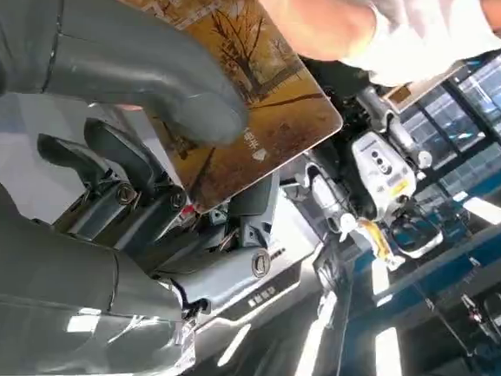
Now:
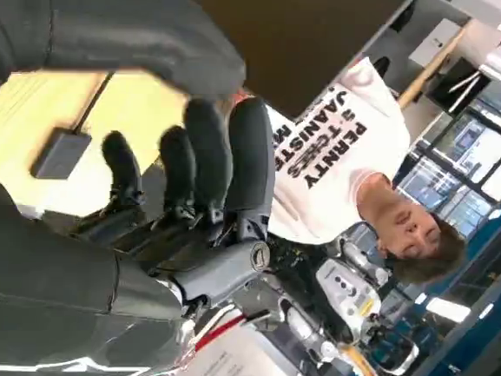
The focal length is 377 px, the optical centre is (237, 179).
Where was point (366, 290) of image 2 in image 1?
[403, 171]
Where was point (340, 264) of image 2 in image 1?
[382, 140]
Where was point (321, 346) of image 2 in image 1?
[341, 216]
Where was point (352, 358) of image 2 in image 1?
[370, 233]
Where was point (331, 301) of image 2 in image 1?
[361, 175]
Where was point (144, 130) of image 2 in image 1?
out of view
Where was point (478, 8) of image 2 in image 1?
out of view
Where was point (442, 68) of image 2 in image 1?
out of view
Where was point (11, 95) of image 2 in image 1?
out of view
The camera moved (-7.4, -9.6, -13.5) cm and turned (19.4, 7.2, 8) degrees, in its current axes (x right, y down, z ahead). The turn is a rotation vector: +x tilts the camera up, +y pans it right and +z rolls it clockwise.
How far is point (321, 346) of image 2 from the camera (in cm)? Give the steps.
In image 1: (341, 216)
Lens distortion: small
Without the rotation = (341, 216) rotated by (-19.4, -7.2, -8) degrees = (312, 338)
Disparity in x = 312 − 321 = -9 px, too small to triangulate
Depth ≈ 184.8 cm
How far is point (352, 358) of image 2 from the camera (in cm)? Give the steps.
In image 1: (370, 233)
Lens distortion: small
Without the rotation = (370, 233) rotated by (-19.4, -7.2, -8) degrees = (345, 352)
Disparity in x = 345 − 352 = -7 px, too small to triangulate
Depth ≈ 188.5 cm
